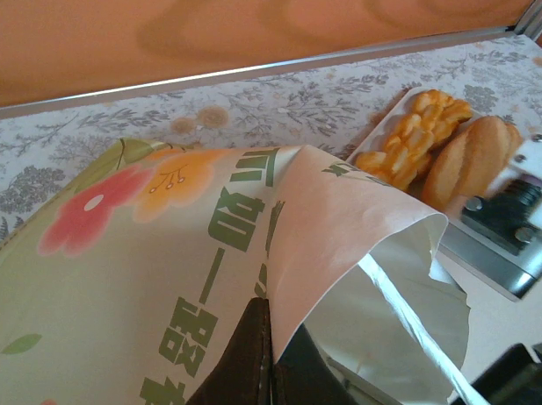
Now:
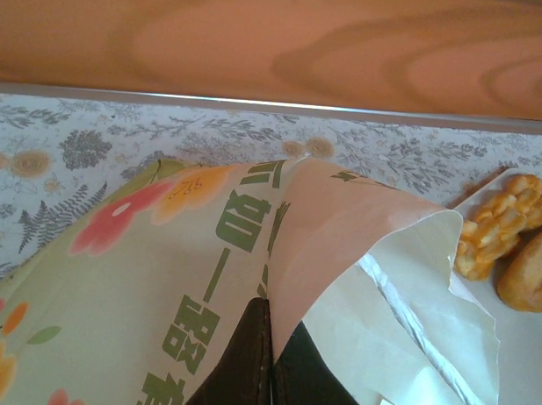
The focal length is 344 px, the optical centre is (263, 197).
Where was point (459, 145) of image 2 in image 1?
[360, 78]
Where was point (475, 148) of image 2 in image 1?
[376, 77]
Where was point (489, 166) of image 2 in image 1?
[393, 91]
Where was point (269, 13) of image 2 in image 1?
out of view
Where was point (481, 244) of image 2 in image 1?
[393, 172]
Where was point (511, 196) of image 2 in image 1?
[416, 116]
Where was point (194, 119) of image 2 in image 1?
[66, 121]
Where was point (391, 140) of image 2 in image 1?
[288, 90]
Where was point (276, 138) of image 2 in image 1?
[162, 118]
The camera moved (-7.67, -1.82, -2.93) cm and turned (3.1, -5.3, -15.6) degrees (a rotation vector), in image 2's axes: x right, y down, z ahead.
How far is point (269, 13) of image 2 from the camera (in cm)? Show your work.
In image 1: out of view, so can't triangulate
Depth by eye ≈ 42.5 cm
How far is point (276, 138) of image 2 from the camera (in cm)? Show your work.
In image 1: (162, 118)
Lens distortion: small
With the camera's turn undone = (162, 118) rotated by (-3.1, 5.3, 15.6) degrees = (218, 119)
Parallax in x = 218 − 276 = -58 px
Pixels from centre = 218 − 263 = -45 px
Depth = (focal length × move right − pixels from centre × move ahead) ÷ parallax = (344 × (-7.67) − (-45) × (-2.93)) ÷ (-58) = (-2638.48 − 131.85) ÷ (-58) = -2770.33 ÷ (-58) = 47.8 cm
